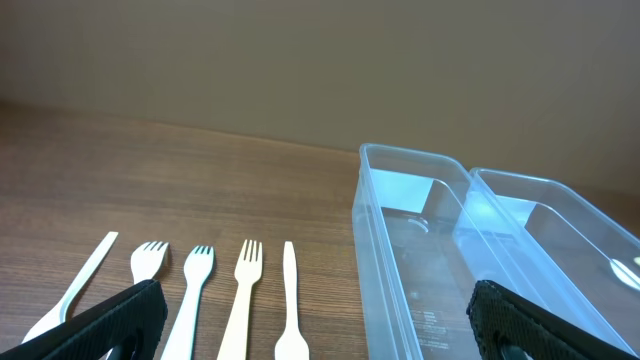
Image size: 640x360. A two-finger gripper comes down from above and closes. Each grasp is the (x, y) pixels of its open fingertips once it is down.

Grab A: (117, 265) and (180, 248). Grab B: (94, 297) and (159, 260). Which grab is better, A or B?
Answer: A

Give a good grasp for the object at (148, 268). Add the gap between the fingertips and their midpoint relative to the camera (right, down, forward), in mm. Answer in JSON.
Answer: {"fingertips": [[121, 263], [177, 262]], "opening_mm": 50, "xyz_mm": [-165, 80, 311]}

